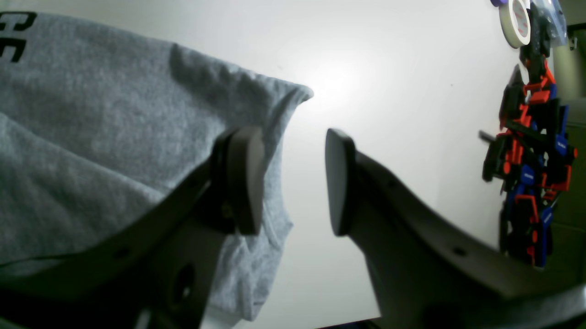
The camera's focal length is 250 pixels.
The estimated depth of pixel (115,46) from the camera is 7.1 inches.
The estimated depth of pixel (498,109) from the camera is 19.1 inches.
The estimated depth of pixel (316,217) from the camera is 11.3 inches.
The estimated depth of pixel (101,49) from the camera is 7.0 inches.
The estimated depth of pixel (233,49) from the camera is 9.0 inches.
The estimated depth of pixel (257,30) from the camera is 9.5 inches.
